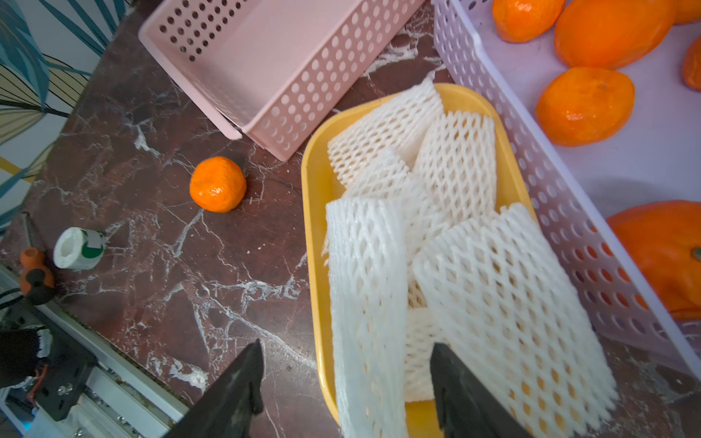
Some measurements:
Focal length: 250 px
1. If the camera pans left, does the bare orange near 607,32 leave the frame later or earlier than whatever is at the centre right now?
earlier
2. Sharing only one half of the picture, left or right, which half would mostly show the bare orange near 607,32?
right
